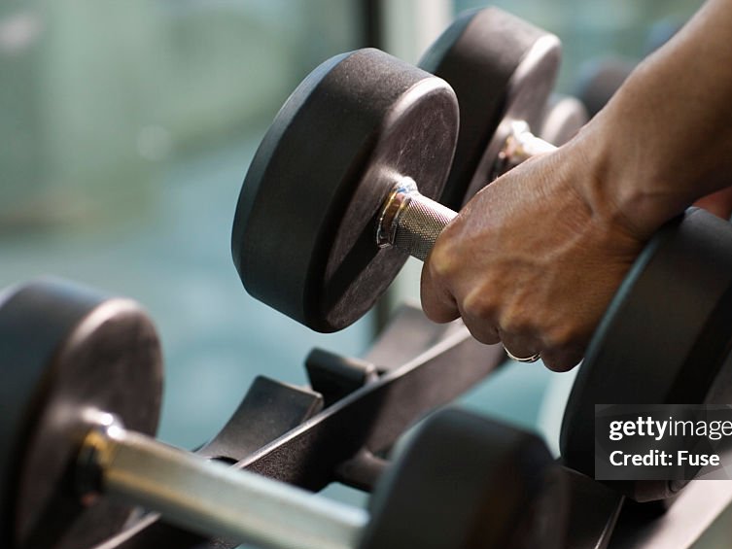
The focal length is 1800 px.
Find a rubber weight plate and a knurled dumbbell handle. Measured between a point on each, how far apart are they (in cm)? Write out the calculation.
Rubber weight plate: at (678, 330), depth ≈ 89.3 cm
Knurled dumbbell handle: at (219, 498), depth ≈ 86.3 cm
Offset in the image plane ≈ 23.7 cm
Depth offset = 89.3 − 86.3 = 3.0 cm
Straight-line distance = √(offset in the image plane² + depth offset²) = √(23.7² + 3.0²) = 23.9 cm
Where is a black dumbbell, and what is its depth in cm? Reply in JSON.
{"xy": [408, 223], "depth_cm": 99.6}
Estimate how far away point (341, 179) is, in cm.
94.5
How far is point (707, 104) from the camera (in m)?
0.878
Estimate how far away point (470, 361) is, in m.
1.197
